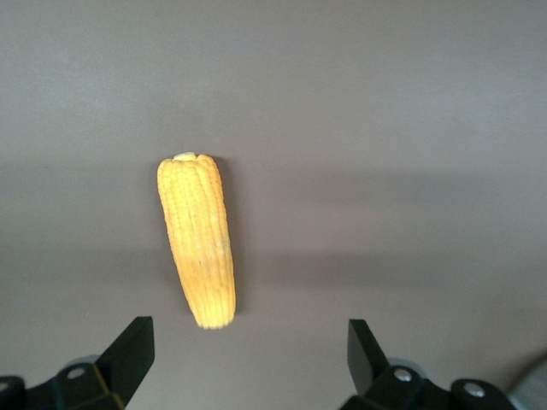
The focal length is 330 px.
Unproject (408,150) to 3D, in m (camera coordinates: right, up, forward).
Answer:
(0.119, 0.050, 0.296)

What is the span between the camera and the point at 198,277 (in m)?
0.272

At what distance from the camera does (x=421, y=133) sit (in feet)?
0.961

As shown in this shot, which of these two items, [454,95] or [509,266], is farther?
[509,266]

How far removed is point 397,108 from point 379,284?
0.167 meters

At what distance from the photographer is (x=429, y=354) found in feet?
1.137

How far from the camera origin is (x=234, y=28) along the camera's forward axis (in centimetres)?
26.8

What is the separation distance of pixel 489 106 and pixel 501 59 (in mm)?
39

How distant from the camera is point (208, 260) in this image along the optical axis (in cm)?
26.9

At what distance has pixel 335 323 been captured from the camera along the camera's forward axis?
33.4 cm

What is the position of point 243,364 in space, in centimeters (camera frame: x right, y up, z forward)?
(-3.4, -16.4, 34.2)

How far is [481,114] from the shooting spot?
0.954 ft

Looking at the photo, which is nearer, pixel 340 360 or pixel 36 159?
pixel 36 159

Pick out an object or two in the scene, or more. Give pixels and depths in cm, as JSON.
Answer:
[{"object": "corn", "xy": [197, 244], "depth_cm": 26.4}]

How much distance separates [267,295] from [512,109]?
280 millimetres

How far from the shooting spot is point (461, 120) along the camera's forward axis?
291 millimetres

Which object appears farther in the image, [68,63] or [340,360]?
[340,360]

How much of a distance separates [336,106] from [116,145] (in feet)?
0.635
